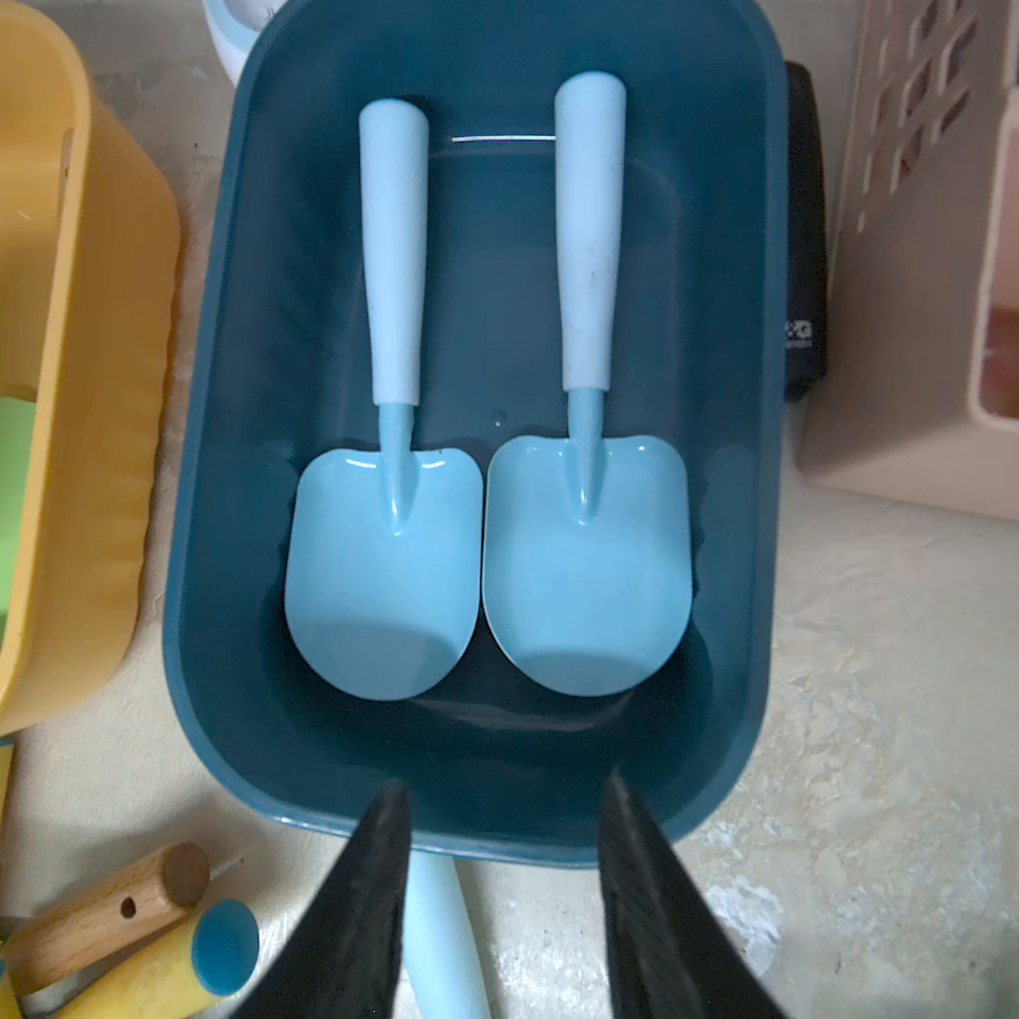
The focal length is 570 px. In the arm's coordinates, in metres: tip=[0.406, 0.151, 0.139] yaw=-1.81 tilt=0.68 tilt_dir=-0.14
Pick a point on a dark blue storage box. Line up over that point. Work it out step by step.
Dark blue storage box: pixel (504, 755)
Where the gripper would land: (530, 728)
Gap right in the picture ≈ -0.008 m
Gap up in the picture ≈ -0.008 m
Picture right, in the arm's axes = (cos(yaw), sin(yaw)) = (cos(-1.81), sin(-1.81)) = (-0.237, -0.972)
Picture up, in the arm's axes = (-sin(yaw), cos(yaw)) = (0.972, -0.237)
Move = gap right * picture right + gap up * picture up = -0.008 * (-0.237, -0.972) + (-0.008) * (0.972, -0.237) = (-0.006, 0.010) m
New position = tip + move = (0.406, 0.151) + (-0.006, 0.010) = (0.400, 0.161) m
Distance to move = sqrt((-0.006)^2 + 0.010^2) = 0.012 m
Lined up before moving (within 0.02 m)? 0.012 < 0.02, so yes
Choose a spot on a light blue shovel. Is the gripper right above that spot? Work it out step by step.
Light blue shovel: pixel (589, 575)
Where the gripper would land: (530, 728)
Gap right in the picture ≈ 0.021 m
Gap up in the picture ≈ 0.048 m
Picture right, in the arm's axes = (cos(yaw), sin(yaw)) = (cos(-1.81), sin(-1.81)) = (-0.237, -0.972)
Picture up, in the arm's axes = (-sin(yaw), cos(yaw)) = (0.972, -0.237)
Move = gap right * picture right + gap up * picture up = 0.021 * (-0.237, -0.972) + 0.048 * (0.972, -0.237) = (0.042, -0.032) m
New position = tip + move = (0.406, 0.151) + (0.042, -0.032) = (0.448, 0.119) m
Distance to move = sqrt(0.042^2 + (-0.032)^2) = 0.053 m
Lined up (within 0.02 m)? 0.053 >= 0.02, so no
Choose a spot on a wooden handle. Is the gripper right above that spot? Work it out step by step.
Wooden handle: pixel (148, 897)
Where the gripper would land: (530, 728)
Gap right in the picture ≈ -0.125 m
Gap up in the picture ≈ -0.051 m
Picture right, in the arm's axes = (cos(yaw), sin(yaw)) = (cos(-1.81), sin(-1.81)) = (-0.237, -0.972)
Picture up, in the arm's axes = (-sin(yaw), cos(yaw)) = (0.972, -0.237)
Move = gap right * picture right + gap up * picture up = -0.125 * (-0.237, -0.972) + (-0.051) * (0.972, -0.237) = (-0.020, 0.134) m
New position = tip + move = (0.406, 0.151) + (-0.020, 0.134) = (0.386, 0.285) m
Distance to move = sqrt((-0.020)^2 + 0.134^2) = 0.135 m
Lined up (within 0.02 m)? 0.135 >= 0.02, so no
